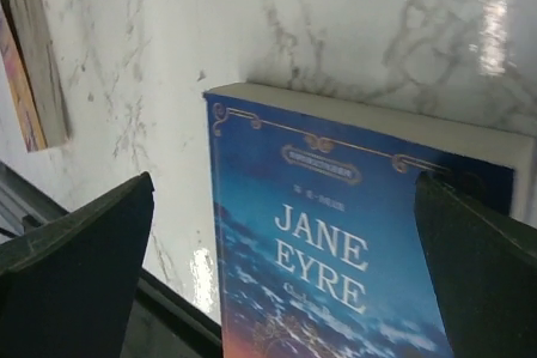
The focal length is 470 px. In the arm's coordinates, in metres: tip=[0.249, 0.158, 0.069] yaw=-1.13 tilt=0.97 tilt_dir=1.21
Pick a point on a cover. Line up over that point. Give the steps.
Cover: at (333, 325)
Where the gripper would land: (345, 164)
Error right in the image: about -0.008 m
Error up in the image: about -0.074 m
Image right, in the arm's axes = (cos(yaw), sin(yaw)) = (cos(-1.13), sin(-1.13)) = (0.427, -0.904)
Image up, in the arm's axes = (-sin(yaw), cos(yaw)) = (0.904, 0.427)
Move = error right * image right + error up * image up = -0.008 * (0.427, -0.904) + (-0.074) * (0.904, 0.427) = (-0.070, -0.024) m
New position = tip + move = (0.249, 0.158) + (-0.070, -0.024) = (0.179, 0.134) m
Length of the move = sqrt((-0.070)^2 + (-0.024)^2) = 0.074 m
Lined up to begin with (within 0.02 m)? 0.074 >= 0.02, so no
